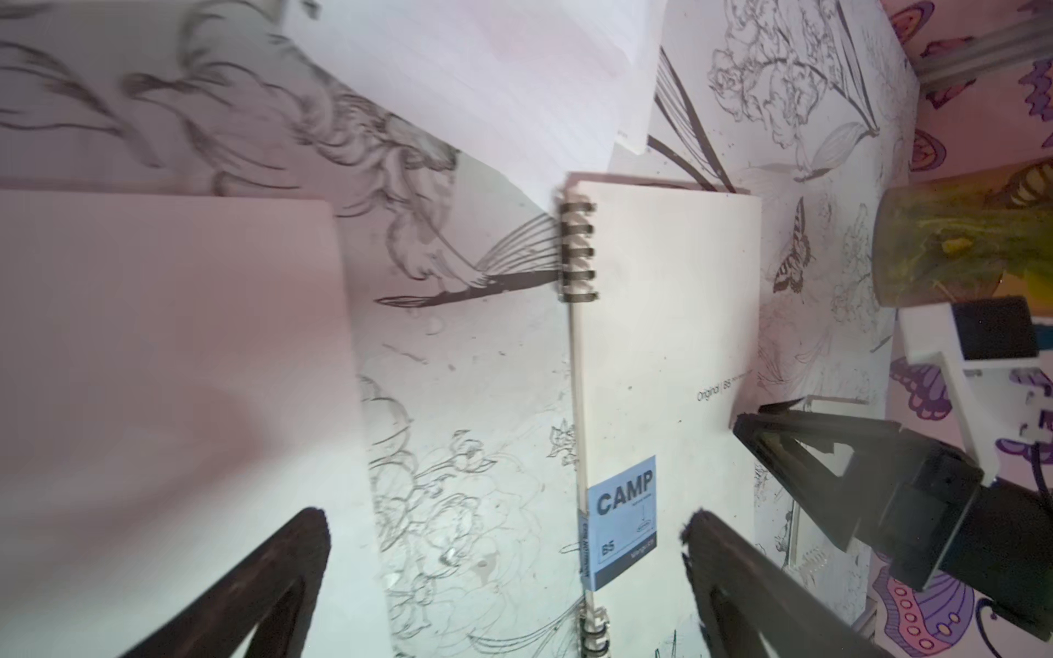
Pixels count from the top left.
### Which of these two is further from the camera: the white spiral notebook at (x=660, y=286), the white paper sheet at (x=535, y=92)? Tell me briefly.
The white spiral notebook is further away.

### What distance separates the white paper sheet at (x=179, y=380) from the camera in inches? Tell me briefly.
4.0 inches or so.

